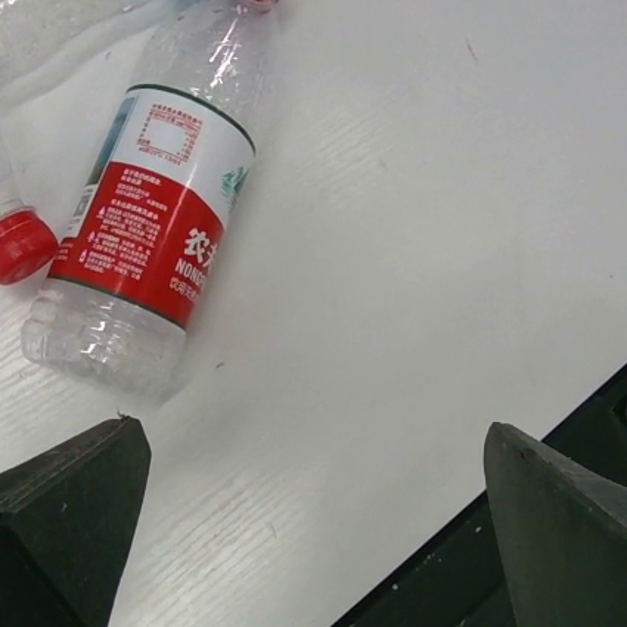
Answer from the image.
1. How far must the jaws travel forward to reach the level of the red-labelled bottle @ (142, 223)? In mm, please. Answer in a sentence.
In the pointing direction, the distance still to close between the jaws and the red-labelled bottle @ (142, 223) is 124 mm.
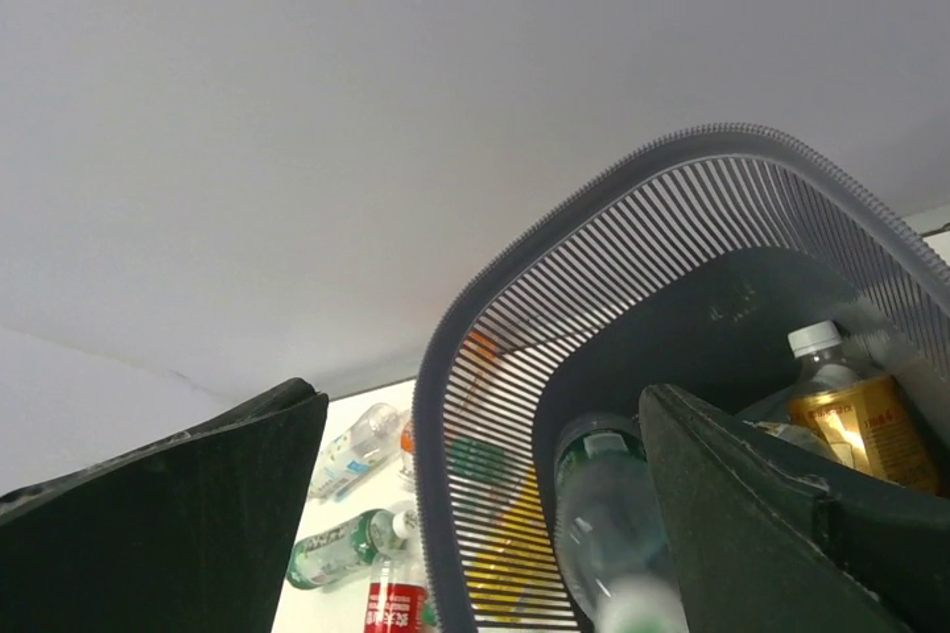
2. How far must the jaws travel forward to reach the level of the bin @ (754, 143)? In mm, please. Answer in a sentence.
In the pointing direction, the distance still to close between the jaws and the bin @ (754, 143) is 151 mm.
